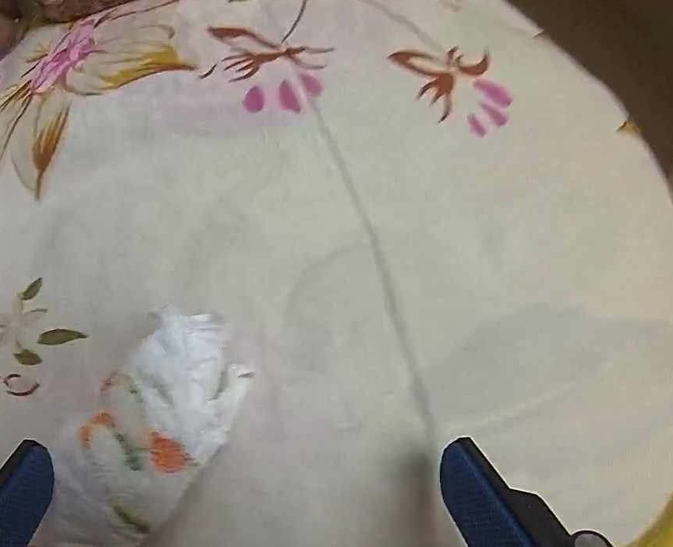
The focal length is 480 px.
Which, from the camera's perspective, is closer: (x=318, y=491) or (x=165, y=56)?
(x=318, y=491)

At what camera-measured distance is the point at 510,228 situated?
0.144m

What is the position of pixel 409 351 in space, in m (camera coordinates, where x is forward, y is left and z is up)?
(0.133, -0.021, -0.021)

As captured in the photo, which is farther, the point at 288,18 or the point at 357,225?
the point at 288,18

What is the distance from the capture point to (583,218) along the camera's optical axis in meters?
0.145

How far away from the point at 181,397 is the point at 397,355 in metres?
0.060

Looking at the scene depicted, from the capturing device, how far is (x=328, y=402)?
12.9cm

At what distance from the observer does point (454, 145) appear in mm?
154

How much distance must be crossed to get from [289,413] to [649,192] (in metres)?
0.148

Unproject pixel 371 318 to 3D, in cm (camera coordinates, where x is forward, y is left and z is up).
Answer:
(13.6, -1.0, -1.2)

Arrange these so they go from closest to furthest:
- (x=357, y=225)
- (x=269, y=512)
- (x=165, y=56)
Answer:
(x=269, y=512) < (x=357, y=225) < (x=165, y=56)

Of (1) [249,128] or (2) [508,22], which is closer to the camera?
(1) [249,128]

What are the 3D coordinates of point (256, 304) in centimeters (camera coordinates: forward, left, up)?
(13.9, 2.3, -0.9)

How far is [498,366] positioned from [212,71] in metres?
0.140

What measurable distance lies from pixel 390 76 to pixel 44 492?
166 mm

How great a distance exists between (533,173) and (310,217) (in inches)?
3.01

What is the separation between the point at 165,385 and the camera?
0.348 ft

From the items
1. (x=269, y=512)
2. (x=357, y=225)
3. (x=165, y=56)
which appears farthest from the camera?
(x=165, y=56)

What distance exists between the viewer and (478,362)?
0.131 meters

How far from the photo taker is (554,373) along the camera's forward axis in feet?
0.424

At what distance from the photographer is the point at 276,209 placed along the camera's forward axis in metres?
0.148

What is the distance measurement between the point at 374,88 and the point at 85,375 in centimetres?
13.5

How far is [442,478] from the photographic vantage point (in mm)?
113
